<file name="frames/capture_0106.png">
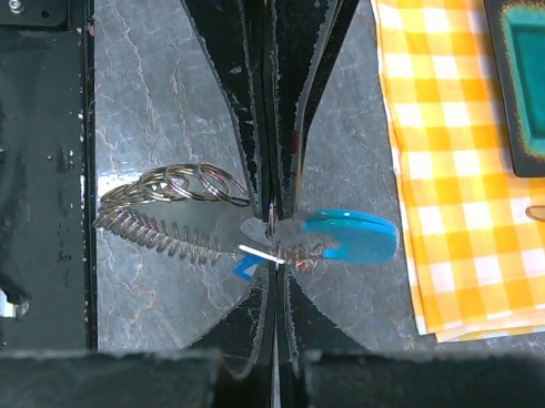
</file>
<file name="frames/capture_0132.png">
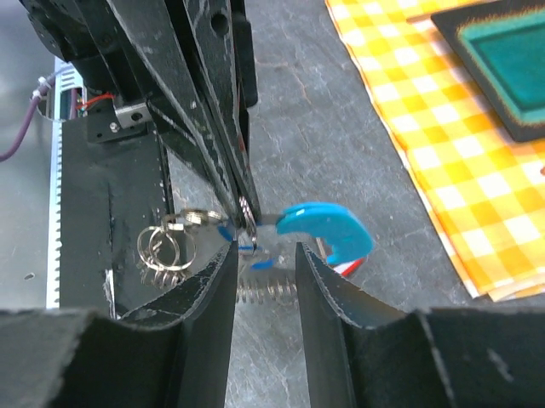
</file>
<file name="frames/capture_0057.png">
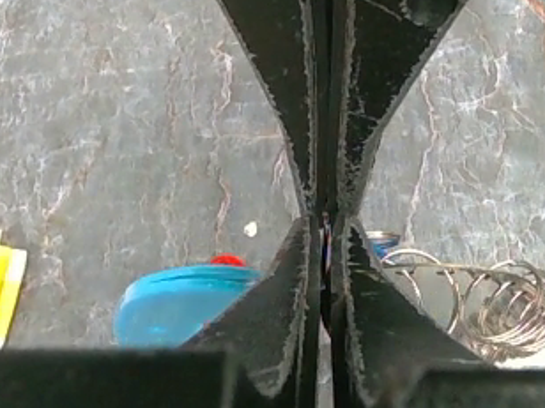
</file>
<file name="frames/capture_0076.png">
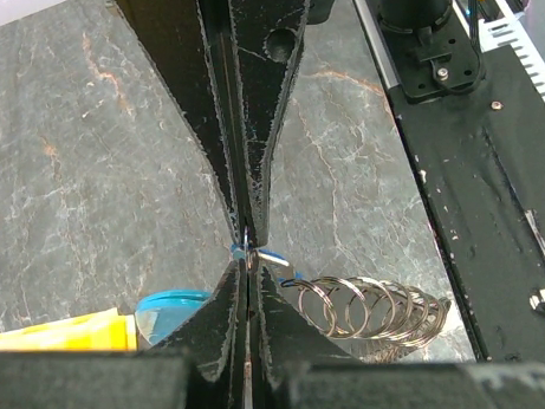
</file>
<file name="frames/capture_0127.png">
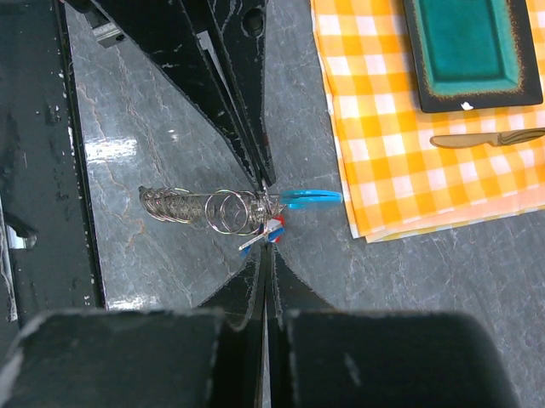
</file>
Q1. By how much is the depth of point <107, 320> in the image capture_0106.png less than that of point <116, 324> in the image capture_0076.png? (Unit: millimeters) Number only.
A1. 58

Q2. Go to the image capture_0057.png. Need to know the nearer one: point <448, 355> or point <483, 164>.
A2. point <448, 355>

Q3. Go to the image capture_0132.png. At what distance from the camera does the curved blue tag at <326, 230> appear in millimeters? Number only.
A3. 173

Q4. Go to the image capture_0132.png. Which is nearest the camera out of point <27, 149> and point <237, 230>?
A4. point <237, 230>

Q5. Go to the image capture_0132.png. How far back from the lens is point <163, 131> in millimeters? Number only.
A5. 178

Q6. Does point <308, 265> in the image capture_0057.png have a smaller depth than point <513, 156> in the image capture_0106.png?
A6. Yes.

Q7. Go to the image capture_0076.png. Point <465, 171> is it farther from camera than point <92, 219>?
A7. No.

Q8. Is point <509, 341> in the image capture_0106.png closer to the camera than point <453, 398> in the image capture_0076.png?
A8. No.

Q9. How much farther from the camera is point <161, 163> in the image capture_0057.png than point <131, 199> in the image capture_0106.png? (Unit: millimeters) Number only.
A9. 205

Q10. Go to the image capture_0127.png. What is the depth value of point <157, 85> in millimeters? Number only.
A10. 326

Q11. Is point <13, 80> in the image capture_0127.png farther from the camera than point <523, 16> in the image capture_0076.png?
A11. No.

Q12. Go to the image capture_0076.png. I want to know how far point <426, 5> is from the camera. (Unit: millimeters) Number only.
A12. 410

